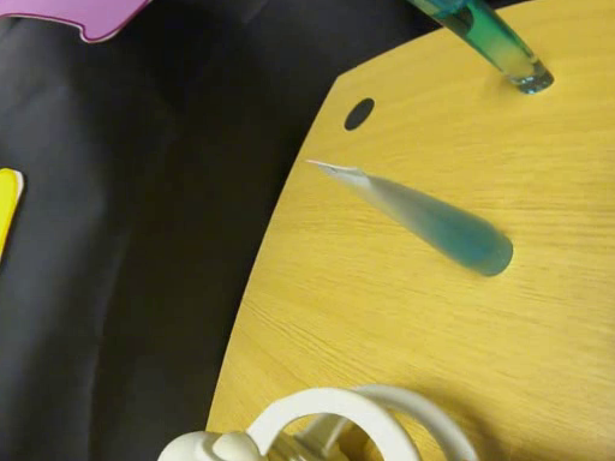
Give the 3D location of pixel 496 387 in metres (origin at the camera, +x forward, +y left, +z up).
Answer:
(0.186, -0.110, -0.101)

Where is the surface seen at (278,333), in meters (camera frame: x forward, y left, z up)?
(0.408, 0.034, -0.126)

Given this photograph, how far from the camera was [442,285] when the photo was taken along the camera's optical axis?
0.254m

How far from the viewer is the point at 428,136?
1.103 ft

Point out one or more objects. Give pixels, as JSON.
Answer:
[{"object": "bottle", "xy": [475, 25]}, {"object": "tube", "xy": [436, 221]}]

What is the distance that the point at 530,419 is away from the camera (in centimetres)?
15.9

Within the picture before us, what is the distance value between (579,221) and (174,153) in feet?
1.599

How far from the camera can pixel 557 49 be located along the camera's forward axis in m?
0.249

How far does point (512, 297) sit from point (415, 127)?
0.730 ft

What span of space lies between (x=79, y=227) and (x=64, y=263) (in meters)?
0.055

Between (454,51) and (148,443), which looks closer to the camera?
(454,51)

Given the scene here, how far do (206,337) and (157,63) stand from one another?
0.470 m

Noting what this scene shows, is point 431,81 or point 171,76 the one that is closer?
point 431,81

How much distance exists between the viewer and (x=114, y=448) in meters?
0.433

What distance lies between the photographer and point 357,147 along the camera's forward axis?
0.429 metres

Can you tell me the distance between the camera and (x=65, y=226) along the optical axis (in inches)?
17.20

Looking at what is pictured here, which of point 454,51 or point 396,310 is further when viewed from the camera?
point 454,51

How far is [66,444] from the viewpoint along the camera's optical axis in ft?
1.309
